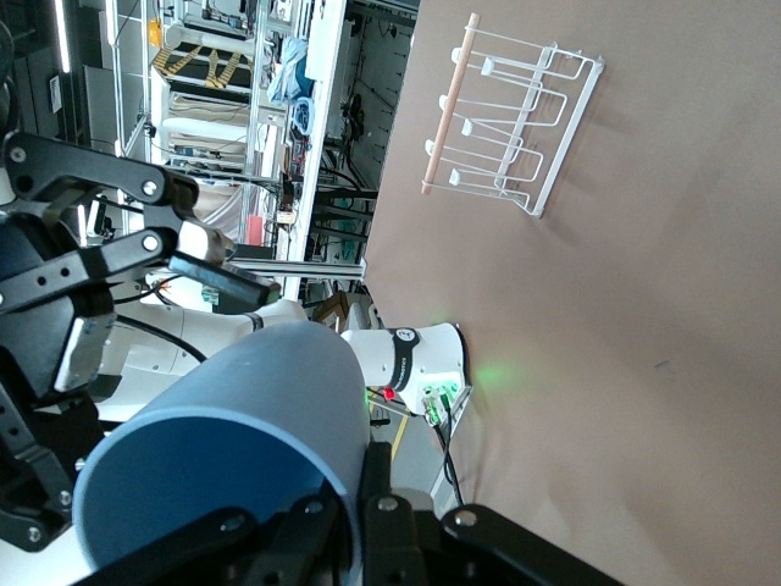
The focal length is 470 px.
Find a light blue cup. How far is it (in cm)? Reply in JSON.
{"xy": [266, 420], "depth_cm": 12.0}
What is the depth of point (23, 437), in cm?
23.6
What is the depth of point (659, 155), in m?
0.553
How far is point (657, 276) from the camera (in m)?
0.550
